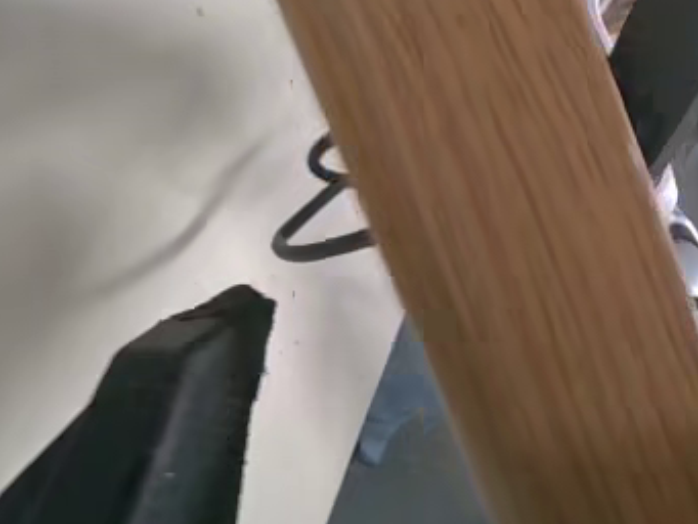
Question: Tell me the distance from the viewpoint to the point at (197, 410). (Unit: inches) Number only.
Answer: 3.1

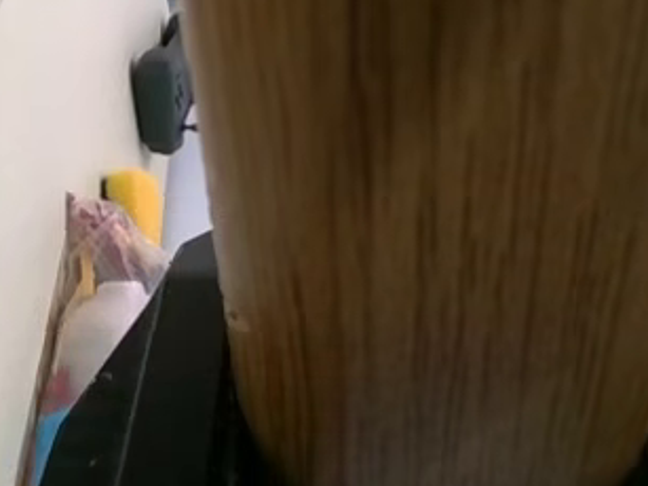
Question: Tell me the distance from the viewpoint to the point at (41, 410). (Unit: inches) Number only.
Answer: 16.6

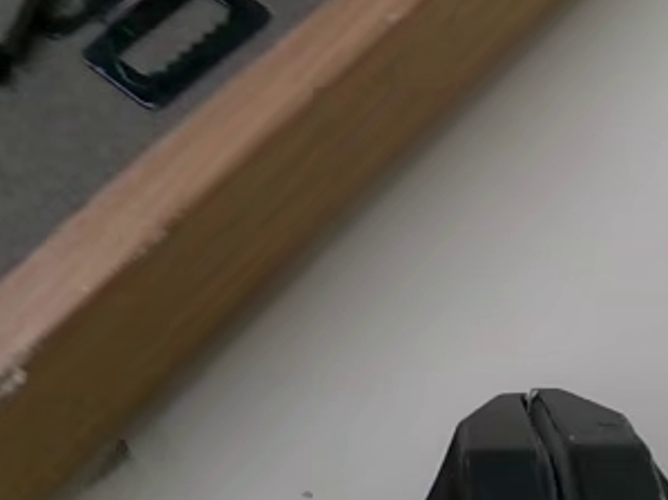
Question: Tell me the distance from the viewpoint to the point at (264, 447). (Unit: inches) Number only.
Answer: 4.1

